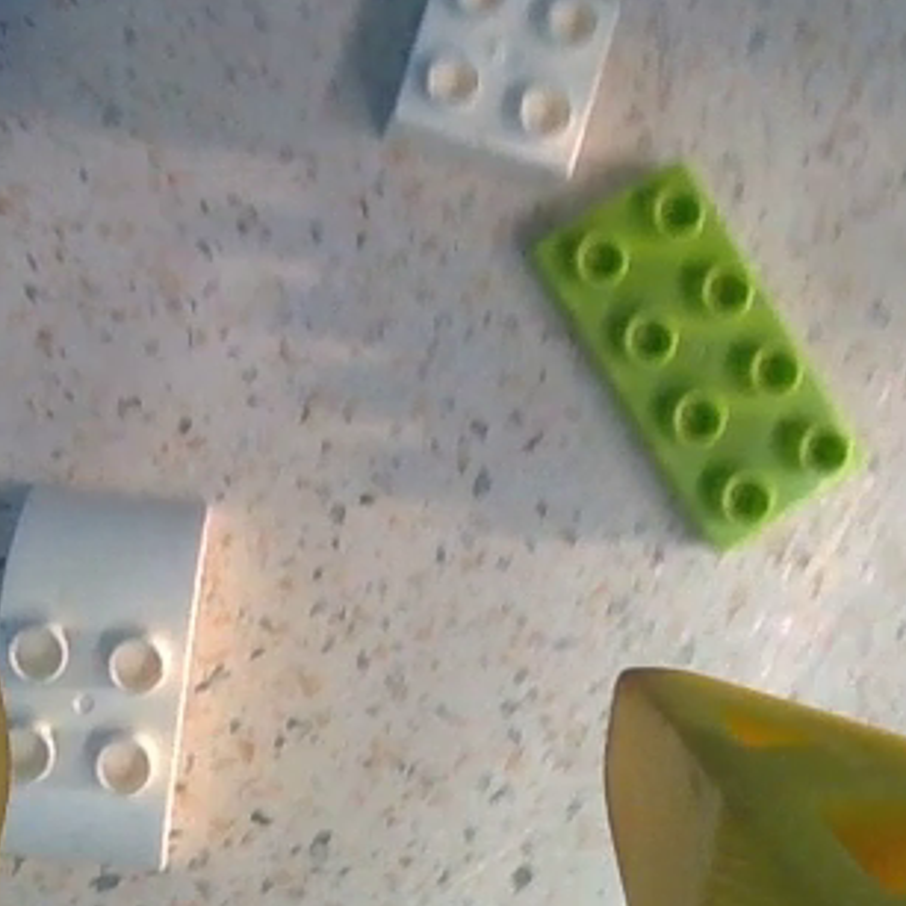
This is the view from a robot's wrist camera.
(1) If the robot picked up the lime green brick @ (674, 317), which horizontal direction would it need to carry it to reach the white lego @ (101, 568)?
Solution: left
(2) Check this for me: is the lime green brick @ (674, 317) wider than 5.6 cm? (yes/no)
Solution: no
(3) To bring the lime green brick @ (674, 317) over to the white lego @ (101, 568), does the robot need to move it down or up in the image?
Solution: down
